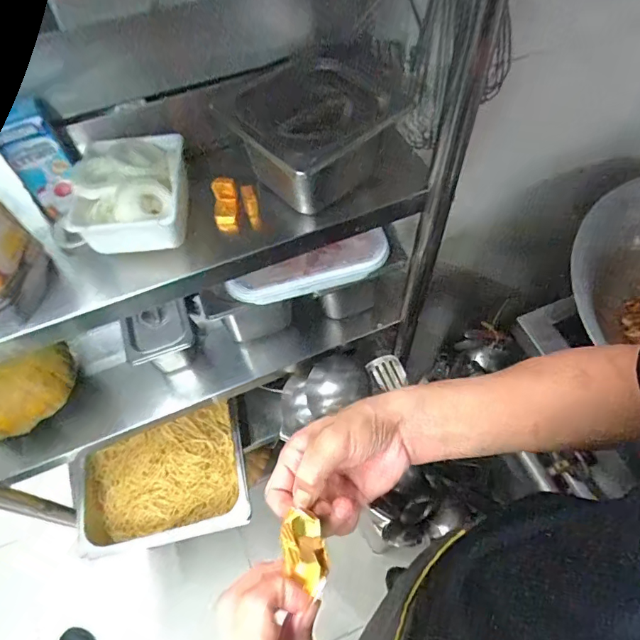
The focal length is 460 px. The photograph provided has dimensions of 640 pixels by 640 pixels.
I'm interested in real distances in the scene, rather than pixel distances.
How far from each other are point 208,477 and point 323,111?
2.511 feet

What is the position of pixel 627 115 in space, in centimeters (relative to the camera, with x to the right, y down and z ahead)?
(58.4, -38.8, 86.8)

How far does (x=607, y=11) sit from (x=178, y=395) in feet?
2.698

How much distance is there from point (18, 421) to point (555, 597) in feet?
2.448

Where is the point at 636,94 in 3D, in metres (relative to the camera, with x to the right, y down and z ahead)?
(0.564, -0.402, 0.815)

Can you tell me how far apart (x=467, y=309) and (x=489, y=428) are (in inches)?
34.20

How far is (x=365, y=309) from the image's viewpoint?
2.845 feet

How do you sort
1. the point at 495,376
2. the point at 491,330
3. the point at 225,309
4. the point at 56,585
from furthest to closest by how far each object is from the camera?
the point at 56,585 → the point at 491,330 → the point at 225,309 → the point at 495,376

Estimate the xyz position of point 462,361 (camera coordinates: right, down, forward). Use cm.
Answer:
(36.6, 10.6, 117.1)

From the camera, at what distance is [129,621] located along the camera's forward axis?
5.755ft

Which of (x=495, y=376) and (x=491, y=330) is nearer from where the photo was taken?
(x=495, y=376)

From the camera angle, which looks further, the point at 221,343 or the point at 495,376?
the point at 221,343

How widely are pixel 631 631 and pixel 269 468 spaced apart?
1.152m

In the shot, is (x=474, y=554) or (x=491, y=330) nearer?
(x=474, y=554)

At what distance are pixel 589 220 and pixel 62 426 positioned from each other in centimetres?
98.8

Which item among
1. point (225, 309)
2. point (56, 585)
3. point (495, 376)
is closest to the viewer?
point (495, 376)

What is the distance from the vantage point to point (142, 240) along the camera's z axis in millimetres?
493

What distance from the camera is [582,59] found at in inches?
24.85

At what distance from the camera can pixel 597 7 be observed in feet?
1.593

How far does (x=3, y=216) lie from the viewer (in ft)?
1.513

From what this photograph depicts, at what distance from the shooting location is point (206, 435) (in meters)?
1.004

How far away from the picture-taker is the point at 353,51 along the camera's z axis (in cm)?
59.8

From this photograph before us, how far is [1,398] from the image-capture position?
679 mm
